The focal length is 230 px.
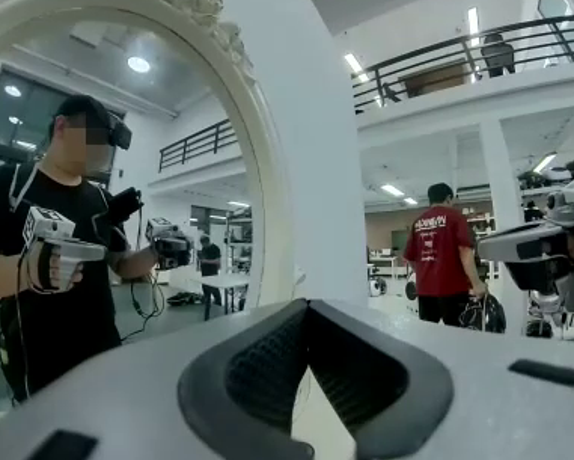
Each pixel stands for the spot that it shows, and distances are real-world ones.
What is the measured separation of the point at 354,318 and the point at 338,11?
4809mm

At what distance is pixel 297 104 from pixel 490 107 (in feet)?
8.64

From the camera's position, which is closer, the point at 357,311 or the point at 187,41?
the point at 357,311

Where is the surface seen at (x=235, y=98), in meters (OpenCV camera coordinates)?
(-0.089, -0.218, 0.338)

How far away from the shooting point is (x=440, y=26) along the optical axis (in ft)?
8.53

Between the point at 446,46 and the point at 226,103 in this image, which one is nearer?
the point at 226,103

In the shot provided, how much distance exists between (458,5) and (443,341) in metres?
5.13

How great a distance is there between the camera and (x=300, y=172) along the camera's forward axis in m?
0.46

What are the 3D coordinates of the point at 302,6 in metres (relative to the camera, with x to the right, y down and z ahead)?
(0.041, -0.748, 0.546)

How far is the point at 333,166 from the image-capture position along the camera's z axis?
63.8 cm

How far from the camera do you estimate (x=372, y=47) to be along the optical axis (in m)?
3.47

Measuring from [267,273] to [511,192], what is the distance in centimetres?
256.5

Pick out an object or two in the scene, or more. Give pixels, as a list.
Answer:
- red shirt [437,254]

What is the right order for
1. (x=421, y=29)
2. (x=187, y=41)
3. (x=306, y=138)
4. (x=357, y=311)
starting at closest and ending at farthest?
1. (x=357, y=311)
2. (x=187, y=41)
3. (x=306, y=138)
4. (x=421, y=29)

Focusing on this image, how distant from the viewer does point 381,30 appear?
304.1 cm

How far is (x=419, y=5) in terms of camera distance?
2.33m

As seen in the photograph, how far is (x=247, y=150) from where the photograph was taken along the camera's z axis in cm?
38.4

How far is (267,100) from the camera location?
36.3cm
